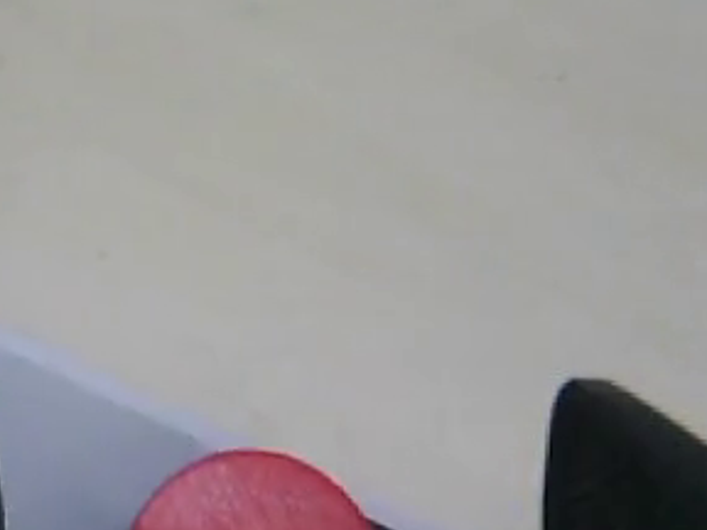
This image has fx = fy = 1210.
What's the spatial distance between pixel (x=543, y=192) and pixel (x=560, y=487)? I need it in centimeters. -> Roughly 11.3 cm
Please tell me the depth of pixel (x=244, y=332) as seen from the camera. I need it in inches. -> Roughly 8.5 in
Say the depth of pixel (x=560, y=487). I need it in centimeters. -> Roughly 11.4 cm
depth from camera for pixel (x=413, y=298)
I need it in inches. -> Roughly 8.5 in
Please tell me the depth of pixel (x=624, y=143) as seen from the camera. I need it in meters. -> Roughly 0.224 m
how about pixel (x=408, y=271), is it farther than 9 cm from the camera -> Yep
